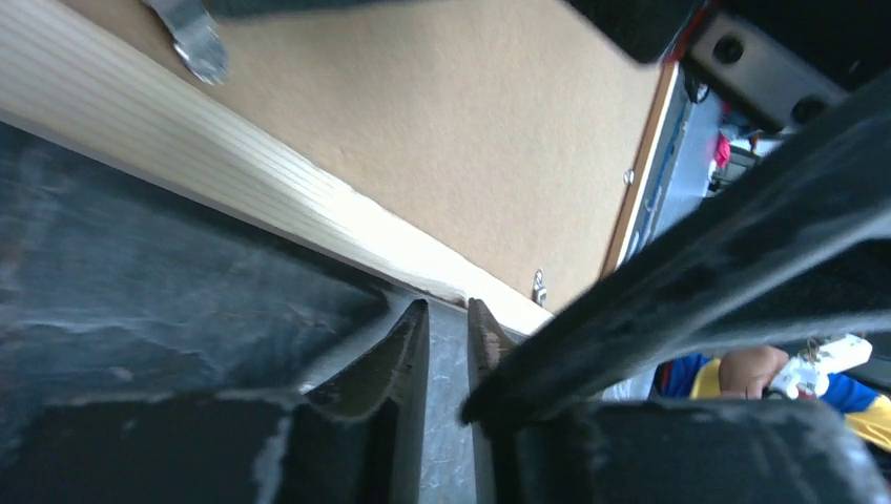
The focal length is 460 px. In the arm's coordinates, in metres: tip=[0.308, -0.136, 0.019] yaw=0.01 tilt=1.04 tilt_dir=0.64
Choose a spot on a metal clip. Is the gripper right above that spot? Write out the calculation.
Metal clip: pixel (202, 49)
Where the gripper would land: (414, 299)
Offset right in the image ≈ -0.062 m
Offset up in the image ≈ 0.076 m
Image right, in the arm's axes = (cos(yaw), sin(yaw)) = (cos(0.01), sin(0.01)) = (1.000, 0.010)
Image up, in the arm's axes = (-sin(yaw), cos(yaw)) = (-0.010, 1.000)
Move = offset right · image right + offset up · image up = -0.062 · (1.000, 0.010) + 0.076 · (-0.010, 1.000) = (-0.063, 0.075) m
Goal = tip + move = (0.308, -0.136) + (-0.063, 0.075) = (0.245, -0.061) m
Distance to move = √((-0.063)² + 0.075²) = 0.098 m
Lined up (within 0.02 m)? 0.098 ≥ 0.02, so no
